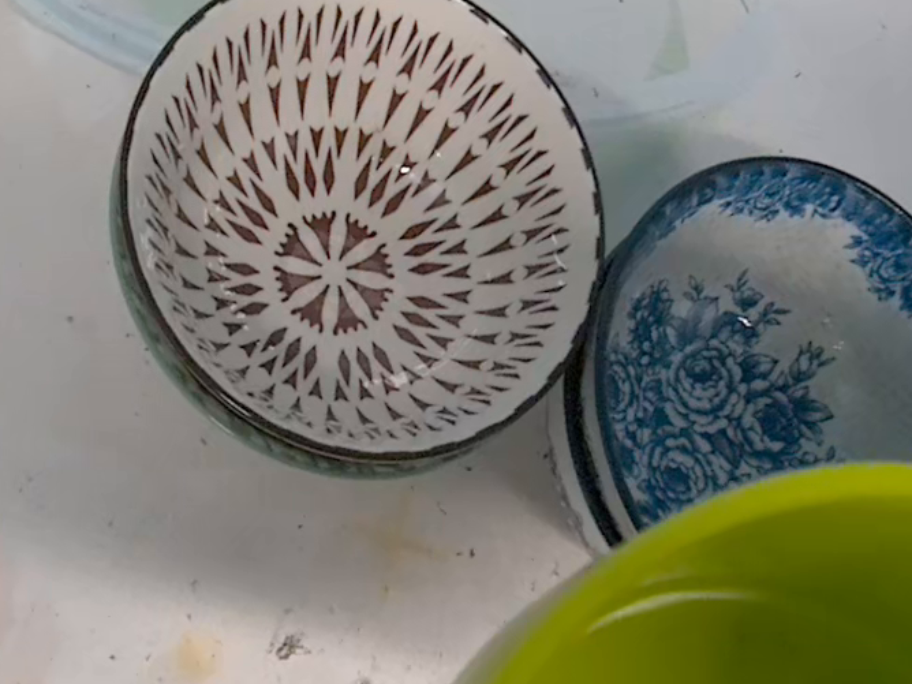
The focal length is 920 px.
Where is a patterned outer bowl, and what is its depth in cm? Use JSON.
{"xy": [355, 176], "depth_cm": 25.9}
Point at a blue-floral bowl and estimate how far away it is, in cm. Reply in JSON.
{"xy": [782, 336], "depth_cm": 27.5}
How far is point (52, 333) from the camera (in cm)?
25.7
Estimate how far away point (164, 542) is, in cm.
25.2
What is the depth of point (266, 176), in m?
0.25
